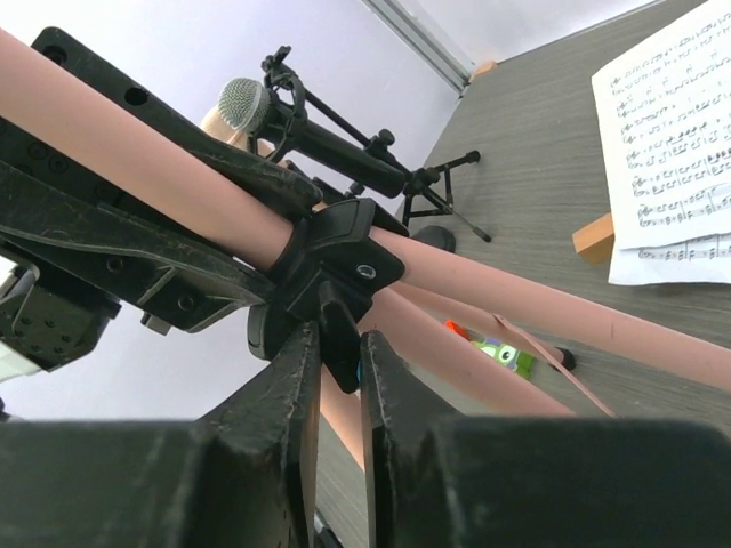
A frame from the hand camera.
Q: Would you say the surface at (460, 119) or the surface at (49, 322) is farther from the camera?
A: the surface at (460, 119)
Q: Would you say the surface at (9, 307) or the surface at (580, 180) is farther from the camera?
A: the surface at (580, 180)
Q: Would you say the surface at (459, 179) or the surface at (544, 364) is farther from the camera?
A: the surface at (459, 179)
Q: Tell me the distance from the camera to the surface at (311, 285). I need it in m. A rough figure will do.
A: 0.14 metres
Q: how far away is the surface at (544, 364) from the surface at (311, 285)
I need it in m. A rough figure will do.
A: 0.34 metres
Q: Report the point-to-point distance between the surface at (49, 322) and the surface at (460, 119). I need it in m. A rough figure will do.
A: 0.70 metres
